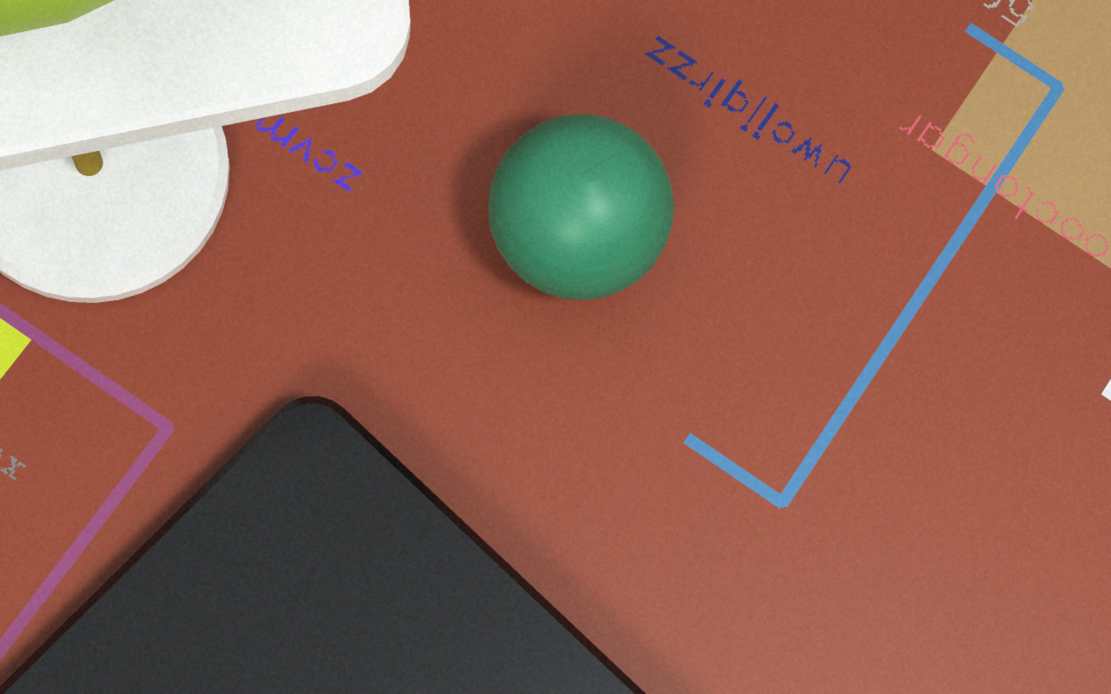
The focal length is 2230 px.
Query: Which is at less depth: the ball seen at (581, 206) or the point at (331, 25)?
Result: the point at (331, 25)
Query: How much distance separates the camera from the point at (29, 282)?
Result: roughly 18.9 inches
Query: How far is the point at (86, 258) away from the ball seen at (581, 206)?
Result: roughly 4.3 inches
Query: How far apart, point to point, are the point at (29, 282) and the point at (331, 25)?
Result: roughly 5.8 inches
